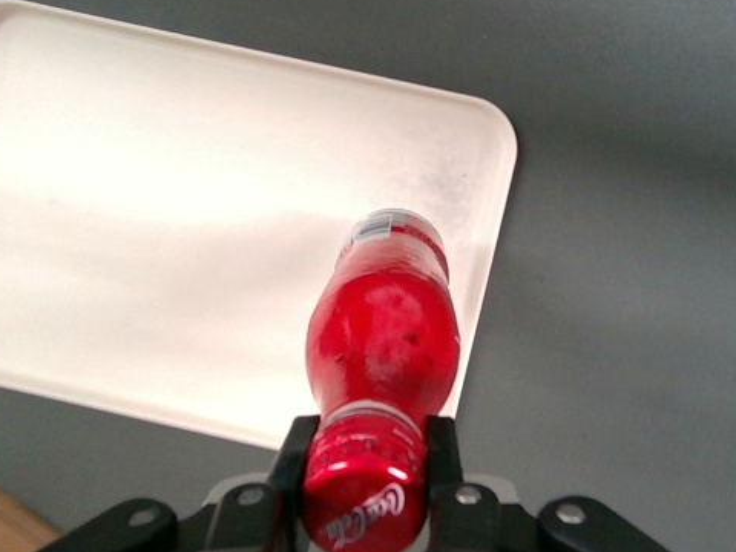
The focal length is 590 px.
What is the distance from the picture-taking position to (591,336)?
1.349 feet

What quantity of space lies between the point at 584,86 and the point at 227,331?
0.301 meters

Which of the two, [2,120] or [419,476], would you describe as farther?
[2,120]

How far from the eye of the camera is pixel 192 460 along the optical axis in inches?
17.72

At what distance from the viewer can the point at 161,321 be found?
43.3 centimetres

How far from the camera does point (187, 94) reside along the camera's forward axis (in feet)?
1.328

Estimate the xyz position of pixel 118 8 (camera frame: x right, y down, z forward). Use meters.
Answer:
(-0.168, -0.182, 0.399)

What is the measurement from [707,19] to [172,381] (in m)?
0.448

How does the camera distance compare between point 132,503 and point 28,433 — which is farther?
point 28,433

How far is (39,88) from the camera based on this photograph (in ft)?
1.352

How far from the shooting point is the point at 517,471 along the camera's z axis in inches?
17.00

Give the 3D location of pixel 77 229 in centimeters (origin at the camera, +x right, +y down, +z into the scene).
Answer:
(-20.4, -3.4, 42.6)

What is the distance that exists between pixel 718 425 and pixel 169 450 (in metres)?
0.400

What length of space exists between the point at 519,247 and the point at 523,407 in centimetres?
11.6

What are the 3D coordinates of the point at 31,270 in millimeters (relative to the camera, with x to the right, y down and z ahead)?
(-240, -4, 434)

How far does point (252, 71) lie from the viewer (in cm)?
39.8

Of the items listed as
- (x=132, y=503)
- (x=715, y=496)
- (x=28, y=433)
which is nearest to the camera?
(x=132, y=503)

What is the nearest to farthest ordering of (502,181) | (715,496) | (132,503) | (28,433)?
(132,503), (502,181), (715,496), (28,433)

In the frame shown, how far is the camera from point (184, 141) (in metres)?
0.410

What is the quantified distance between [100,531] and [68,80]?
389 millimetres

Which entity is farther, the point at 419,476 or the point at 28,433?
the point at 28,433

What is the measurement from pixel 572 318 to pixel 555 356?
0.098 ft

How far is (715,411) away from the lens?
0.412 meters
